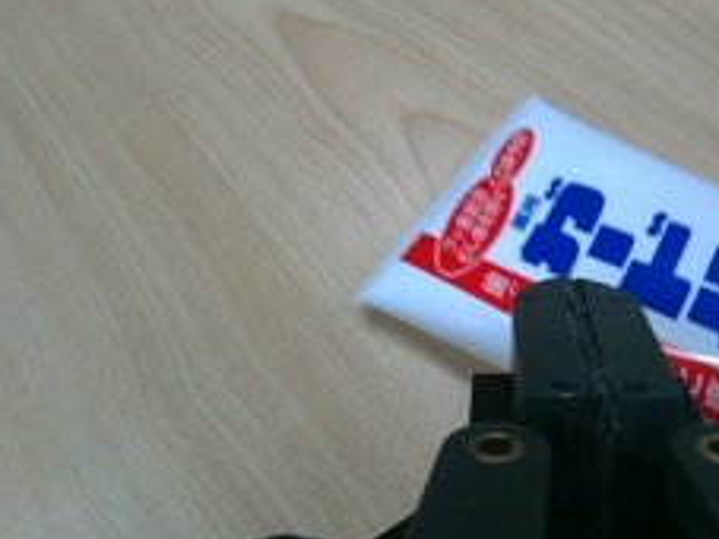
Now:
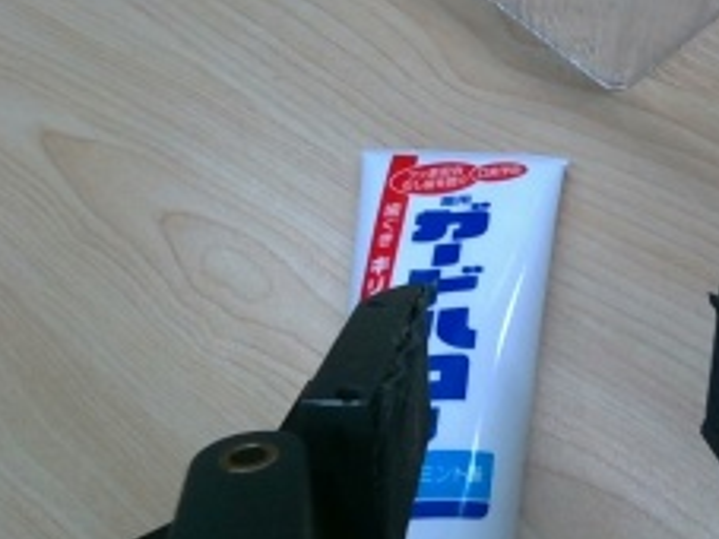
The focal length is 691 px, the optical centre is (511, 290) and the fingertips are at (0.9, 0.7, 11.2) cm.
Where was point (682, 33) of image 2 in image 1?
out of view
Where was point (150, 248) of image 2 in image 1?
[389, 152]
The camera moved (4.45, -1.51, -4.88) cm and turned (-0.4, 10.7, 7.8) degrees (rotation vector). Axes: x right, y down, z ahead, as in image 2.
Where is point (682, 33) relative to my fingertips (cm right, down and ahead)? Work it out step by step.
In image 1: out of view, so can't triangulate
Estimated depth ≈ 22.1 cm
Right of the camera = (x − centre x) × depth ÷ focal length = (682 − 511) × 22.1 ÷ 691 = 5.5 cm
Down from the camera = (y − centre y) × depth ÷ focal length = (33 − 290) × 22.1 ÷ 691 = -8.2 cm
Offset = (right, down, depth) − fingertips = (5.5, -8.2, 22.1) − (0.9, 0.7, 11.2) = (4.6, -8.9, 10.9) cm
Between the fingers? no
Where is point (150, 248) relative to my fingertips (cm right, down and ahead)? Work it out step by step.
In image 1: (389, 152)
Lens distortion: small
Without the rotation = (389, 152) rotated by (0.4, -10.7, -7.8) degrees = (230, 167)
Shift in y = 167 − 248 = -81 px
Pixels from centre = 167 − 290 = -123 px
Depth = (focal length × move down − pixels from centre × move ahead) ÷ shift = (691 × (-1.51) − (-123) × (-4.88)) ÷ (-81) = (-1043.41 − 600.24) ÷ (-81) = -1643.65 ÷ (-81) = 20.3 cm
Right of the camera = (x − centre x) × depth ÷ focal length = (150 − 511) × 20.3 ÷ 691 = -10.6 cm
Down from the camera = (y − centre y) × depth ÷ focal length = (248 − 290) × 20.3 ÷ 691 = -1.2 cm
Offset = (right, down, depth) − fingertips = (-10.6, -1.2, 20.3) − (0.9, 0.7, 11.2) = (-11.5, -1.9, 9.1) cm
Between the fingers? no
